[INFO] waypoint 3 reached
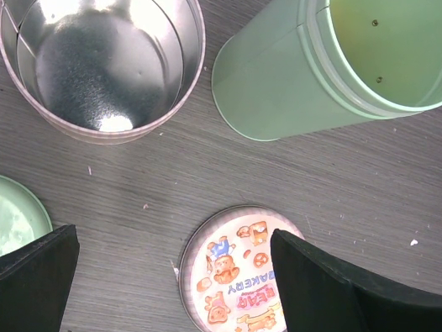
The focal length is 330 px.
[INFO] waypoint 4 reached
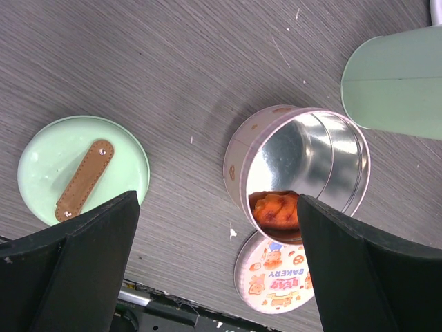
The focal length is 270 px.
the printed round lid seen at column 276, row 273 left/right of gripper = Right.
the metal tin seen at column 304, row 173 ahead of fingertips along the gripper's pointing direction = 12.0 cm.
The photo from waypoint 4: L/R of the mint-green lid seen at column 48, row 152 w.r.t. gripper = Left.
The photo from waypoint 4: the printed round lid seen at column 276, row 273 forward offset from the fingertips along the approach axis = 2.9 cm.
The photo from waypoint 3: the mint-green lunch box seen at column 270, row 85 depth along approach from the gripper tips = 10.9 cm.
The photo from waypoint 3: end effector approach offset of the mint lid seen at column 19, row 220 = 6.0 cm.
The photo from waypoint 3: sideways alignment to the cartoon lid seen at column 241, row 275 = 6.1 cm to the right.
